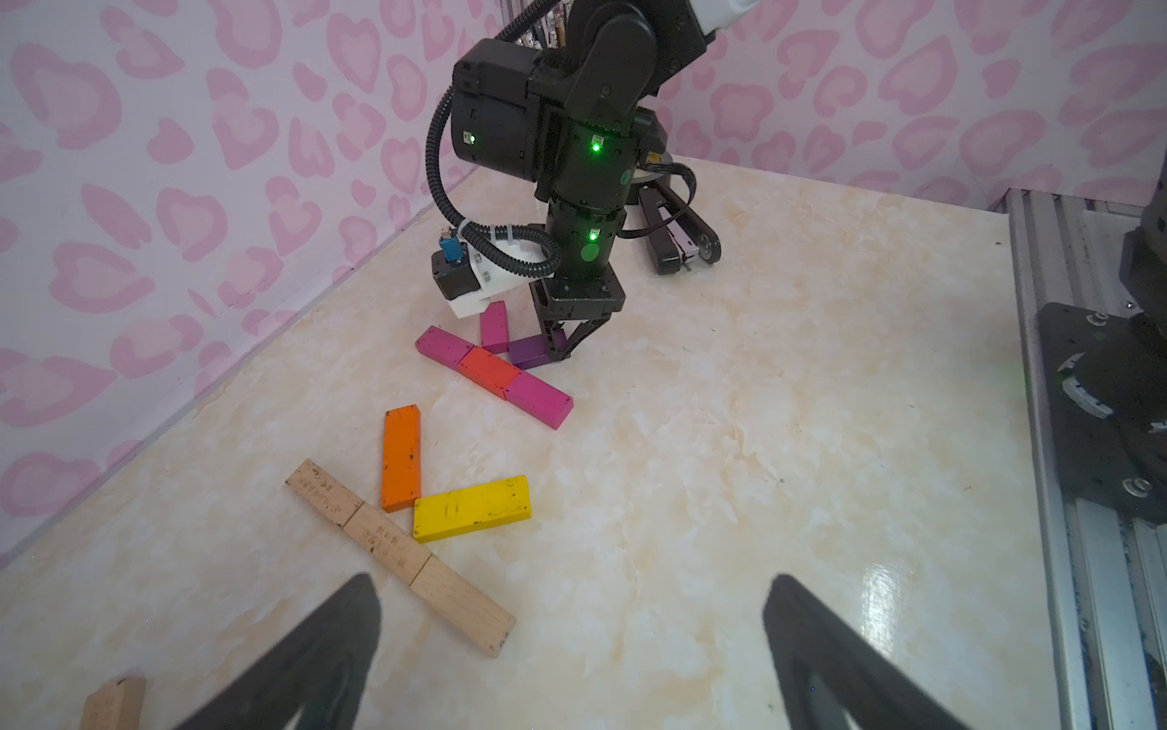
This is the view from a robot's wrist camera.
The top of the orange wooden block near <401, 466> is 15 millimetres above the table.
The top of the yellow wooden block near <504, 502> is 15 millimetres above the table.
